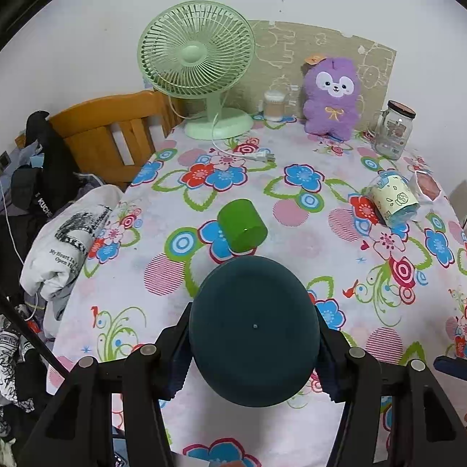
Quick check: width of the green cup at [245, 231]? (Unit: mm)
48mm
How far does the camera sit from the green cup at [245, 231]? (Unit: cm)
24.8cm
